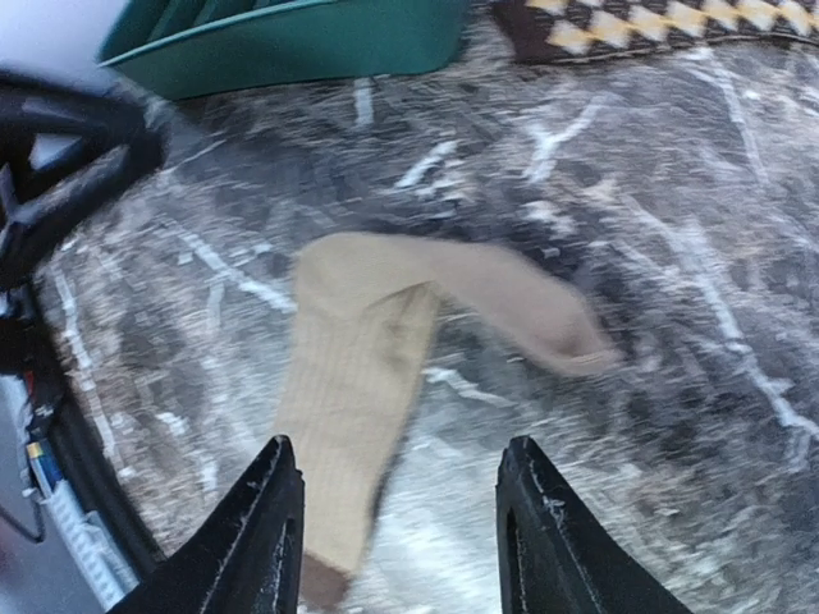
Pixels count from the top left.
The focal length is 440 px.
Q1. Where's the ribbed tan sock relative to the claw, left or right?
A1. left

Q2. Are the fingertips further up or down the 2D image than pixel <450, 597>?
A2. up

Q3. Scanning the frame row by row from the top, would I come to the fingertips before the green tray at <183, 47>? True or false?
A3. false

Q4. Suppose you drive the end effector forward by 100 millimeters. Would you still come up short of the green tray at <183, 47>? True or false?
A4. true

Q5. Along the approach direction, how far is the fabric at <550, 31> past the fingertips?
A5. 231 millimeters

